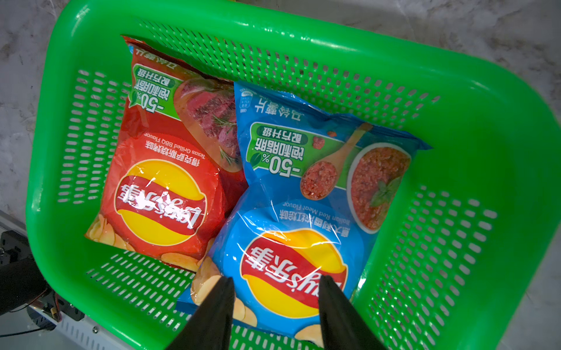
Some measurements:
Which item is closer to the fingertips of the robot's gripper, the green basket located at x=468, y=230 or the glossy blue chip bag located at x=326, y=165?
The glossy blue chip bag.
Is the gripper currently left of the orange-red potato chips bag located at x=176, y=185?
No.
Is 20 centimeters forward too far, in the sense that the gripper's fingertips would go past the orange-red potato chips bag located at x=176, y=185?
Yes.
